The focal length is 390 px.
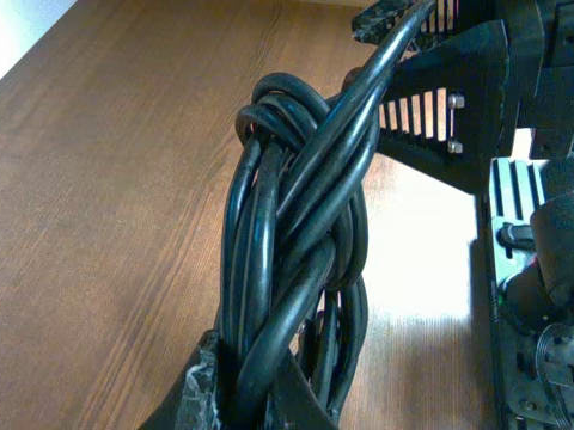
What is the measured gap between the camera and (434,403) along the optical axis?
0.361 meters

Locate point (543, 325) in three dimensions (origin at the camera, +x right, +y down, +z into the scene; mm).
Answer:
(224, 97, 360)

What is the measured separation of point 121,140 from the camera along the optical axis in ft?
1.738

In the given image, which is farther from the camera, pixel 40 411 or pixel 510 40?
pixel 40 411

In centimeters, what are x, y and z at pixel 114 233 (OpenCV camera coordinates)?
(-20.6, 2.2, 44.6)

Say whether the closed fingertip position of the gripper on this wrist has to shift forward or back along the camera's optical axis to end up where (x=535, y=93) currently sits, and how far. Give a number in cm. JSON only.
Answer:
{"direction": "forward", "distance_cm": 5.3}

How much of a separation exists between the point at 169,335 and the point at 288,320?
13.43 inches

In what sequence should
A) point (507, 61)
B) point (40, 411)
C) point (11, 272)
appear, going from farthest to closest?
point (11, 272)
point (40, 411)
point (507, 61)

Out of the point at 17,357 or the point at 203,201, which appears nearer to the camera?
the point at 17,357

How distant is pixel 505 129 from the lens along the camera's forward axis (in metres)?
0.151

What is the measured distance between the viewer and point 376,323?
1.311 ft

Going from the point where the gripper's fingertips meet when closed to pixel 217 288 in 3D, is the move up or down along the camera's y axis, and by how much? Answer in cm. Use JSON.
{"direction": "down", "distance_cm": 4.5}

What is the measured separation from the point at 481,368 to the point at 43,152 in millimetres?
588

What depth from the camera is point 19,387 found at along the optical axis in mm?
346

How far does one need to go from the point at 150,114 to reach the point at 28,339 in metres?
0.343

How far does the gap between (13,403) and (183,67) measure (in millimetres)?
516

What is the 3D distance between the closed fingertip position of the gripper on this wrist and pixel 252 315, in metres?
0.021

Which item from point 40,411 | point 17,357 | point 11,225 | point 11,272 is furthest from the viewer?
point 11,225

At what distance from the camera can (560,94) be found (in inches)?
6.02

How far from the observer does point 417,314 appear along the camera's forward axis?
1.335 feet

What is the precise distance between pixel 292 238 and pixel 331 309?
45 mm

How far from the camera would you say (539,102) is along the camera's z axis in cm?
15.7

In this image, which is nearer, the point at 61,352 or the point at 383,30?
the point at 383,30

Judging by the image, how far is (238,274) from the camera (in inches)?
3.31

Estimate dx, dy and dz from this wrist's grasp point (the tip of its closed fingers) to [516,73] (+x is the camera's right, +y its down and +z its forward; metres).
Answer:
(0.089, -0.083, 0.047)

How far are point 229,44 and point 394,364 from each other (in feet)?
1.829

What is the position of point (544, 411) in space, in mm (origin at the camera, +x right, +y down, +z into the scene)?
(213, 164, 341)
